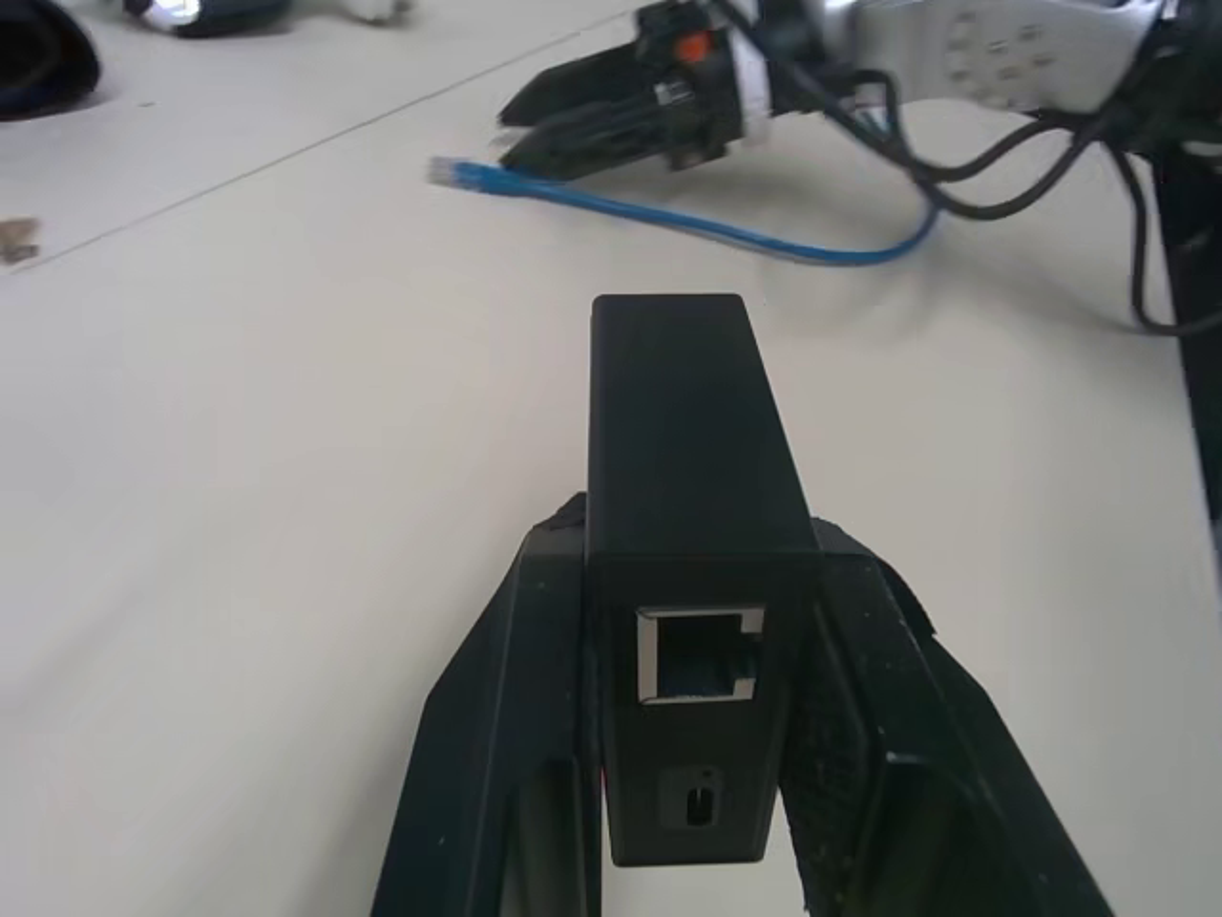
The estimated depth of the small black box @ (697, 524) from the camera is 0.07 metres.
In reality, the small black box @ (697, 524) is 0.02 metres wide.
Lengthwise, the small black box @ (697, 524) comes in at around 0.07 metres.
